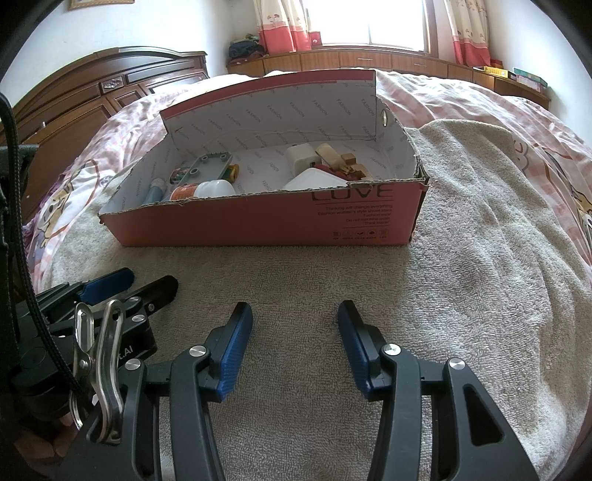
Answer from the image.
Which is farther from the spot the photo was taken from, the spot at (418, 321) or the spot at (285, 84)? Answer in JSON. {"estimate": "spot at (285, 84)"}
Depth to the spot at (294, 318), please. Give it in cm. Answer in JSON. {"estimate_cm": 12.4}
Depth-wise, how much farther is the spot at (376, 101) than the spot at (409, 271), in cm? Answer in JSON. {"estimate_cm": 6.8}
